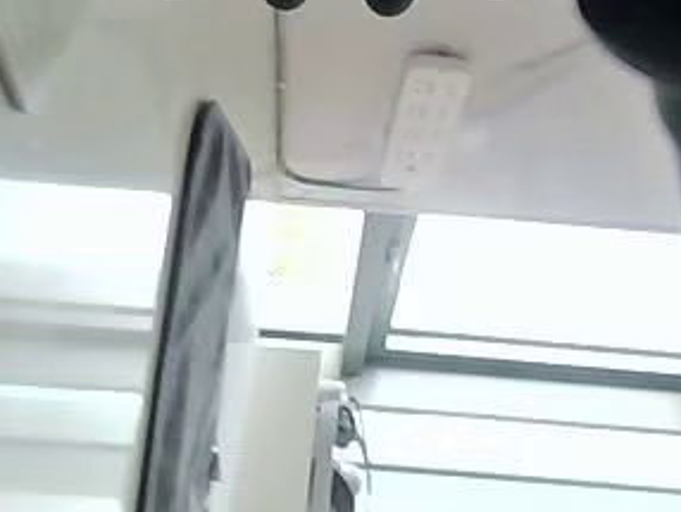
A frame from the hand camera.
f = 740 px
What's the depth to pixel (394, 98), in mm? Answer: It's about 861 millimetres away.
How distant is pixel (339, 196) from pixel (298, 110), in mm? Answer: 179 millimetres or so.
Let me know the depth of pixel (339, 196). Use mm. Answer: The depth is 1040 millimetres.
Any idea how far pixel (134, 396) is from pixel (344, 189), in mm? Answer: Somewhere around 679 millimetres.
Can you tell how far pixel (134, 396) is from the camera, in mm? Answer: 378 millimetres, roughly.
